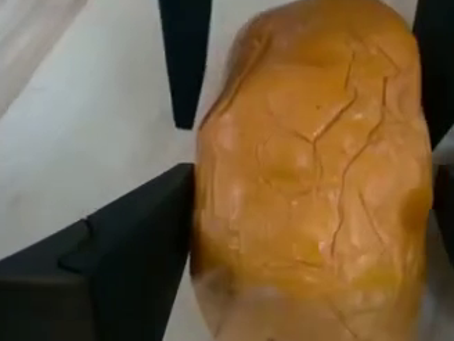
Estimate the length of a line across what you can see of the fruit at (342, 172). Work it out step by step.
Real size: about 4.6 cm
Edge pixels: (195, 172), (431, 172)
Size in the image = 431 - 195 = 236 px
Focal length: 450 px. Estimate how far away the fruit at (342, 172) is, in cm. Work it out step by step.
Distance from the camera = focal length * real size / size in the image = 450 * 4.6 / 236 = 8.8 cm
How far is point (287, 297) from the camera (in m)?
0.078
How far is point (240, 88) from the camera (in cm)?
9.1
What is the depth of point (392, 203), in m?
0.083
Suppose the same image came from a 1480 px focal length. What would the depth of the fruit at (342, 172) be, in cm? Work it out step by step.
Distance from the camera = focal length * real size / size in the image = 1480 * 4.6 / 236 = 28.8 cm
